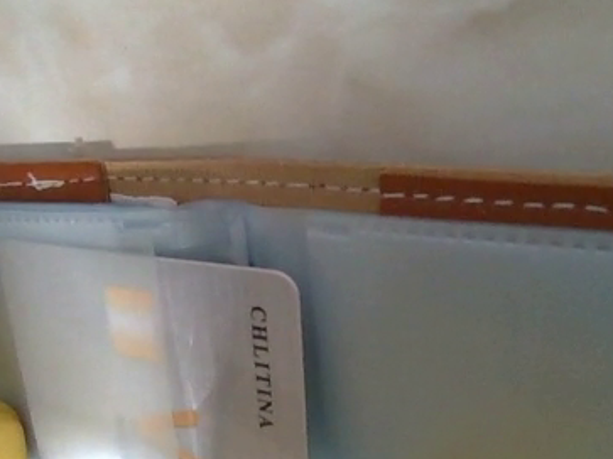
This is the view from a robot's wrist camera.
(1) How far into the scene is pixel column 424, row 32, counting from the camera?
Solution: 7.9 cm.
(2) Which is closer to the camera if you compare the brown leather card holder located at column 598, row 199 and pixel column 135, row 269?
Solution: The brown leather card holder located at column 598, row 199.
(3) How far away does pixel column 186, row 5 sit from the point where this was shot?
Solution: 8.9 cm.
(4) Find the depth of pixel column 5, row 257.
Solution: 10.7 cm.
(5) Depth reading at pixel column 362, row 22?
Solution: 8.1 cm.
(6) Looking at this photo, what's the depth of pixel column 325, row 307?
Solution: 8.8 cm.
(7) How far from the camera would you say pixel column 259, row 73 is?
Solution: 8.8 cm.
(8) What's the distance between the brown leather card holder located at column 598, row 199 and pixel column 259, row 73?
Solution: 4.3 cm.
